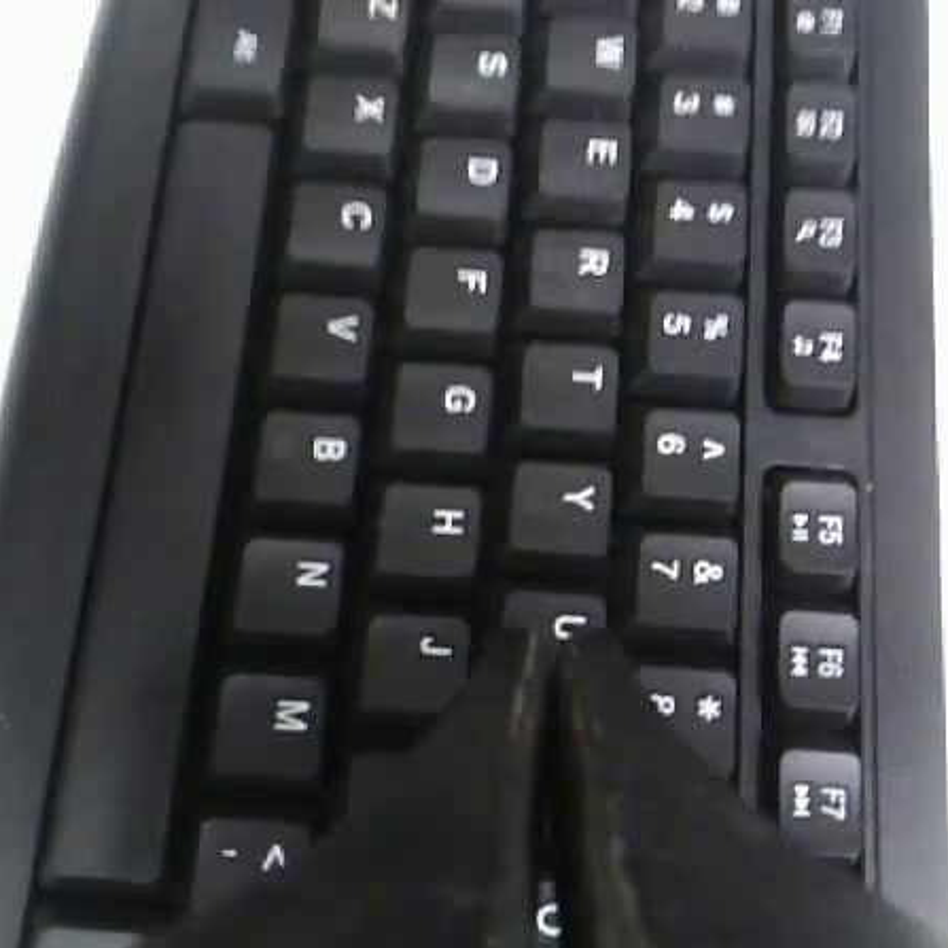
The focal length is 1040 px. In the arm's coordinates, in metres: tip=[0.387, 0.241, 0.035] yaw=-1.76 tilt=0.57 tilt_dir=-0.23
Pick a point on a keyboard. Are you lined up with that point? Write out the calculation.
Keyboard: pixel (450, 323)
Going straight down, the gripper lands at: (540, 749)
Gap right in the picture: about -0.014 m
Gap up in the picture: about 0.061 m
Picture right, in the arm's axes = (cos(yaw), sin(yaw)) = (cos(-1.76), sin(-1.76)) = (-0.188, -0.982)
Picture up, in the arm's axes = (-sin(yaw), cos(yaw)) = (0.982, -0.188)
Move = gap right * picture right + gap up * picture up = -0.014 * (-0.188, -0.982) + 0.061 * (0.982, -0.188) = (0.063, 0.002) m
Target = tip + move = (0.387, 0.241) + (0.063, 0.002) = (0.450, 0.243) m
Distance to move = sqrt(0.063^2 + 0.002^2) = 0.063 m
Lined up (within 0.02 m)? 0.063 >= 0.02, so no
